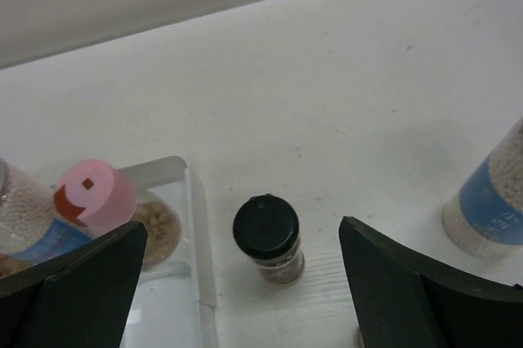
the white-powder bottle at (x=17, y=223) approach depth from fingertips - 4.5 cm
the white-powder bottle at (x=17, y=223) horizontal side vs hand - left
